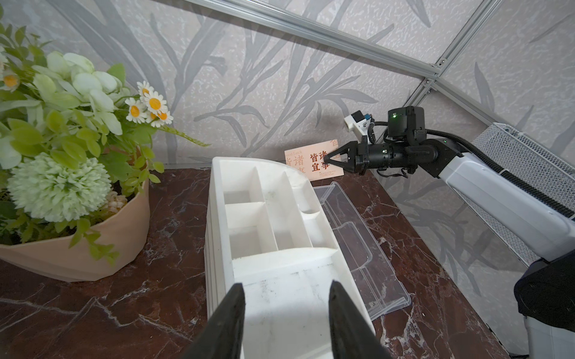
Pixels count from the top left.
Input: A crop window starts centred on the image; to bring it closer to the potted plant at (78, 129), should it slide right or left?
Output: left
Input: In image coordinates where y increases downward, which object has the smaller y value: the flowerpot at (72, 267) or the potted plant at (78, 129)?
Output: the potted plant
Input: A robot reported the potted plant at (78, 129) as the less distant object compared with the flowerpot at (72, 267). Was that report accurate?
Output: yes
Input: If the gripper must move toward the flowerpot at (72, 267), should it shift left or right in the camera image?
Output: left
